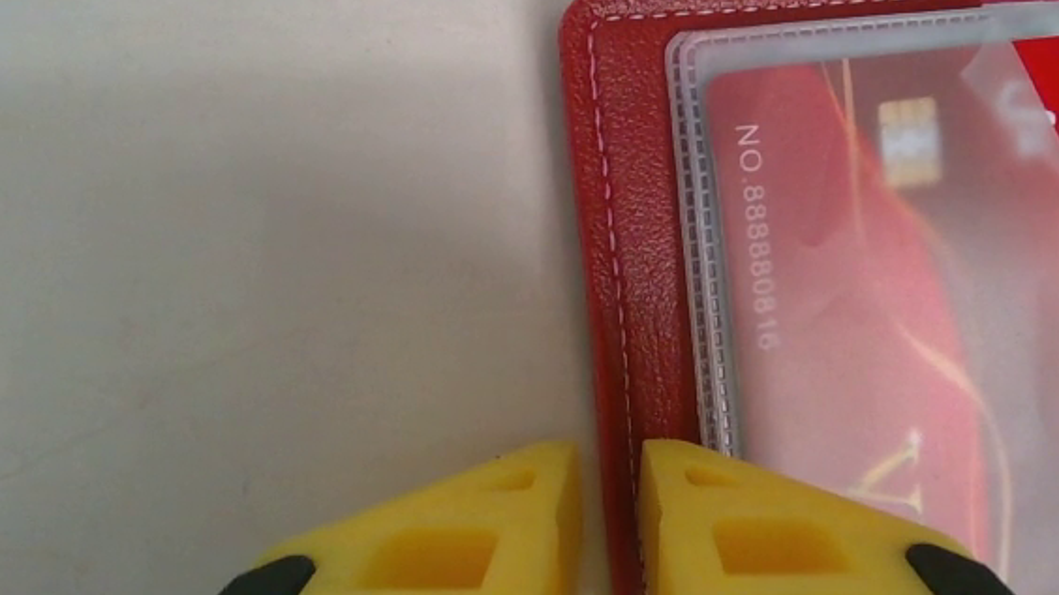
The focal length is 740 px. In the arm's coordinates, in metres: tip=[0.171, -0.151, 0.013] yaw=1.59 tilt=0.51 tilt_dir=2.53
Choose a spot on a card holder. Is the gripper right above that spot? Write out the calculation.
Card holder: pixel (626, 295)
Where the gripper would land: (610, 474)
Offset right in the picture ~ 0.001 m
Offset up in the picture ~ 0.023 m
Picture right, in the arm's axes = (cos(yaw), sin(yaw)) = (cos(1.59), sin(1.59)) = (-0.019, 1.000)
Picture up, in the arm's axes = (-sin(yaw), cos(yaw)) = (-1.000, -0.019)
Move = offset right * picture right + offset up * picture up = 0.001 * (-0.019, 1.000) + 0.023 * (-1.000, -0.019) = (-0.023, 0.001) m
Target = tip + move = (0.171, -0.151) + (-0.023, 0.001) = (0.148, -0.150) m
Distance to move = sqrt((-0.023)**2 + 0.001**2) = 0.023 m
Lined up (within 0.02 m)? 0.023 >= 0.02, so no
